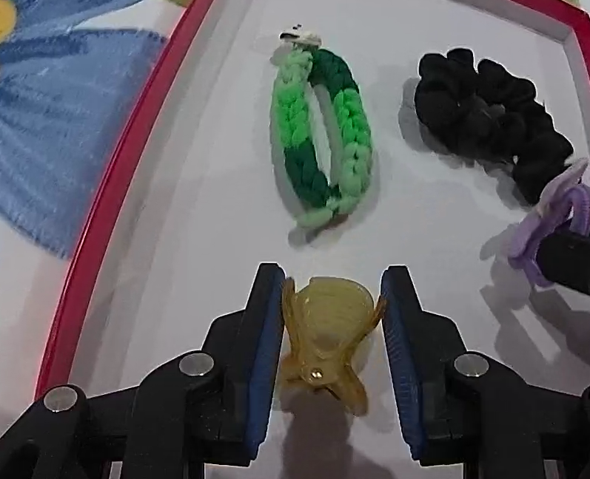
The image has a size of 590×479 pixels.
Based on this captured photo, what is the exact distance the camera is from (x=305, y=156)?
0.545 ft

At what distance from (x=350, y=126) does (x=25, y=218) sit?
129 mm

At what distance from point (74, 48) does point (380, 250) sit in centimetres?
15.3

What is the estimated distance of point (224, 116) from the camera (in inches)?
6.93

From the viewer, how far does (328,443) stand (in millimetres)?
140

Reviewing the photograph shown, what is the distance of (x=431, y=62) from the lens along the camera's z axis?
0.606 feet

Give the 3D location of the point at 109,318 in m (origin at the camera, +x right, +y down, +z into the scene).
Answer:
(-0.061, 0.028, 0.141)

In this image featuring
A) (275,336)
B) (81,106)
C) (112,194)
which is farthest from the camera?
(81,106)

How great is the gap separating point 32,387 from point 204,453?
0.283ft

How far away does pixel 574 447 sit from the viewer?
67mm

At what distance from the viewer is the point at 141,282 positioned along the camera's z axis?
0.148 m

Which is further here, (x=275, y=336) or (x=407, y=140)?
(x=407, y=140)

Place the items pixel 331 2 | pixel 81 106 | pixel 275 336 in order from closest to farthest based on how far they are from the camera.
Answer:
pixel 275 336, pixel 81 106, pixel 331 2

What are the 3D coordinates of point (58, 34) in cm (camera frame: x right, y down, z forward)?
(-10.8, -8.6, 16.9)

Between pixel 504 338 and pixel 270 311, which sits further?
pixel 504 338

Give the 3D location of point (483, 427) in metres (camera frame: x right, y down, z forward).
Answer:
(0.030, 0.033, 0.067)

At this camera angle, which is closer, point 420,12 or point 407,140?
point 407,140

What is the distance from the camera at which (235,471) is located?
13.3cm

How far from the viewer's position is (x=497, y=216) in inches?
7.15

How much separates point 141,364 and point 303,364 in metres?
0.053

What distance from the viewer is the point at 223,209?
16.3 centimetres

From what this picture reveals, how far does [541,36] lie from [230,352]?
0.265 metres

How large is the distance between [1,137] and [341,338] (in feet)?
0.481
